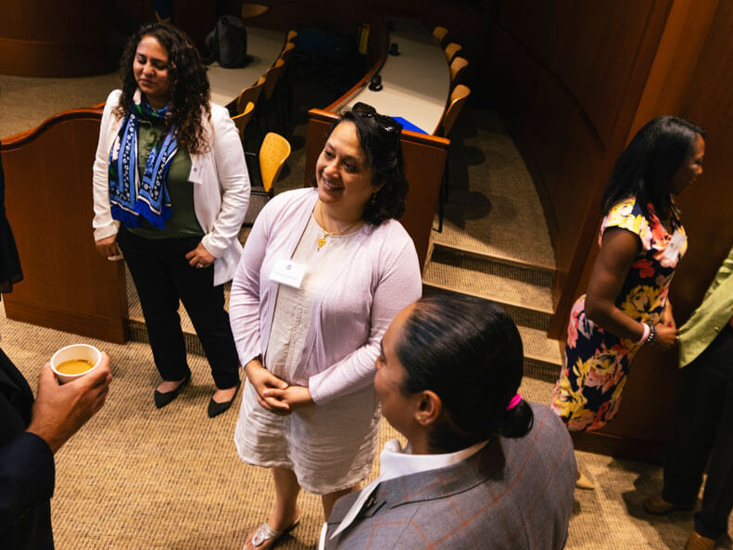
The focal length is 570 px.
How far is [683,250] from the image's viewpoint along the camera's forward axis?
6.20 ft

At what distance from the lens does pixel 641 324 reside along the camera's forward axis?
1940 mm

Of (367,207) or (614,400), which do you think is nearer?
(367,207)

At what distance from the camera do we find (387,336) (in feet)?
3.11

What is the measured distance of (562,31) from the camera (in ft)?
14.9

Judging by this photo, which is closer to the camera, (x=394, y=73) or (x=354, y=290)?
(x=354, y=290)

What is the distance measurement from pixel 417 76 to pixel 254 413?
3.66m

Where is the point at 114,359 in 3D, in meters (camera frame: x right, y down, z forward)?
(-1.29, 0.44, 3.02)

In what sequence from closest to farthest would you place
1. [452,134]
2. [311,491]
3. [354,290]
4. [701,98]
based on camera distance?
1. [354,290]
2. [311,491]
3. [701,98]
4. [452,134]

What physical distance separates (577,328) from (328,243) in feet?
3.69

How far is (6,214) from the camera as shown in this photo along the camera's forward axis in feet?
9.24

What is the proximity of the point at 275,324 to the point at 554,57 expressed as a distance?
4148 mm

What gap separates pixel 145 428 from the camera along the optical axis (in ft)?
8.72

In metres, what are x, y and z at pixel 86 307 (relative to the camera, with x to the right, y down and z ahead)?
(-1.43, 0.17, 3.03)

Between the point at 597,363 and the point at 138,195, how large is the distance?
5.94ft

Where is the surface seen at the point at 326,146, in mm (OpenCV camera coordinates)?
(-100, -333, 1492)

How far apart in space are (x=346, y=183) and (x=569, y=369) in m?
1.28

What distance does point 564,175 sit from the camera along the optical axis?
3.87 meters

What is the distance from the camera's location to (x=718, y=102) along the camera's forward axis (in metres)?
2.12

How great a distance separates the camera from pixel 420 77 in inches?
184

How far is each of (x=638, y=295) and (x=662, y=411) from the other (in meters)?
1.03

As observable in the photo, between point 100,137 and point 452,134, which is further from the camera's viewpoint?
point 452,134

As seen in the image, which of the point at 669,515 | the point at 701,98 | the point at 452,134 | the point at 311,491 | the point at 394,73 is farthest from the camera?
the point at 452,134
